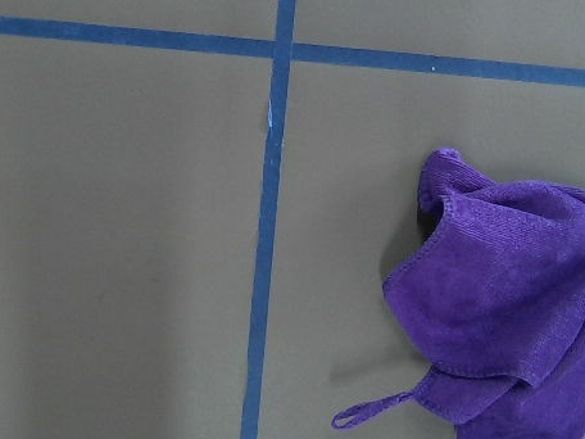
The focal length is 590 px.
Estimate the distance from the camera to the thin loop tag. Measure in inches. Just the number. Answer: 13.9
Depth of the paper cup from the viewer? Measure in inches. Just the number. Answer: No paper cup visible.
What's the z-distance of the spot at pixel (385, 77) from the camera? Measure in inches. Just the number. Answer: 13.7
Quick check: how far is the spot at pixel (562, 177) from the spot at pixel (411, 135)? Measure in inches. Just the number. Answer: 3.7
